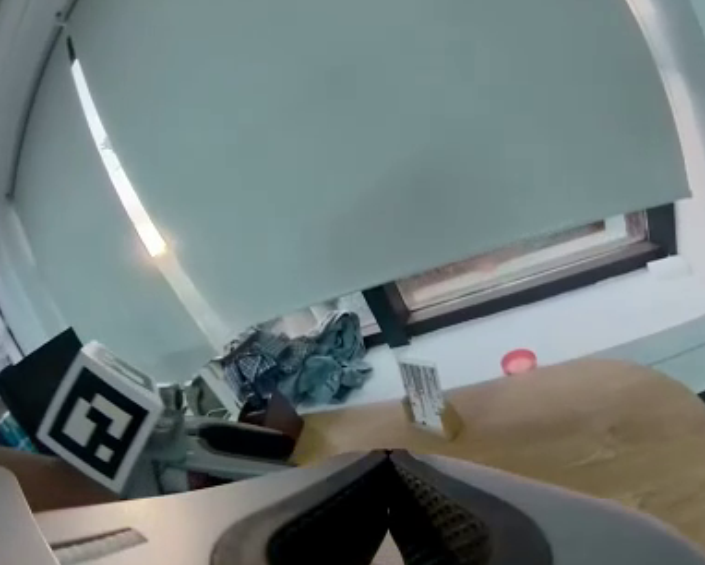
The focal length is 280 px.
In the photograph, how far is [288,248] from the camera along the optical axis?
88.3 cm

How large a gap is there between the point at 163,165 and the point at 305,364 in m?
0.895

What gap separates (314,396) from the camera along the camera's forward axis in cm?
82.4

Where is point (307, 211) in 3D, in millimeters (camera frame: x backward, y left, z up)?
(-804, 131, 205)

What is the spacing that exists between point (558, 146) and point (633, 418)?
1.819ft

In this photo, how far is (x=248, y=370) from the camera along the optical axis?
768 mm

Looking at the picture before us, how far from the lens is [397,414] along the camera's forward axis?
1.736 feet

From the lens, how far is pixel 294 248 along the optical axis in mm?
874

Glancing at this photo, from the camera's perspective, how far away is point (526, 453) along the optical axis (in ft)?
1.014

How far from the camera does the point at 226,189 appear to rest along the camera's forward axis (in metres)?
0.880

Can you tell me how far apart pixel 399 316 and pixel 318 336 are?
0.909 feet

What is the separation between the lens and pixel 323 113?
677 millimetres

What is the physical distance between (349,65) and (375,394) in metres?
0.860

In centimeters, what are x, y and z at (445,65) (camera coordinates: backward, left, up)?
(-53.5, -19.4, 49.8)

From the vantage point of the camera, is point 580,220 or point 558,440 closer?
point 558,440

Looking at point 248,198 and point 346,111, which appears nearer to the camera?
point 346,111

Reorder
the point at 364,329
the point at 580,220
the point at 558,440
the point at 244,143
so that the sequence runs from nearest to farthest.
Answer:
the point at 558,440 → the point at 580,220 → the point at 244,143 → the point at 364,329

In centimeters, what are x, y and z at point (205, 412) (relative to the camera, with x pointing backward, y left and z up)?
(-100.3, 60.5, -50.6)

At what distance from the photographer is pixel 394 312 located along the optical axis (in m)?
0.871

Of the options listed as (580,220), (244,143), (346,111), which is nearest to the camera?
(580,220)

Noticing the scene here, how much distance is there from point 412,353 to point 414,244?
1.132 feet

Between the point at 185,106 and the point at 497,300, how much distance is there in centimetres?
119.5
